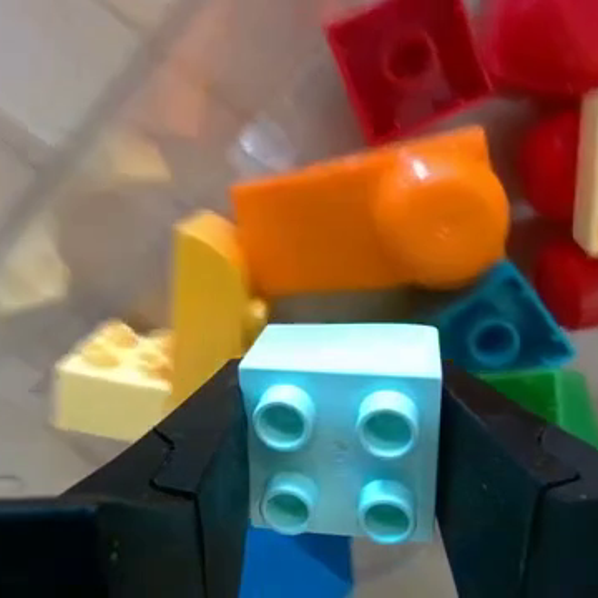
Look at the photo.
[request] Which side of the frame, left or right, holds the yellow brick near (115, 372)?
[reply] Left.
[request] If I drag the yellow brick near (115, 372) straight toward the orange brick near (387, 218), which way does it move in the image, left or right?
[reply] Right.
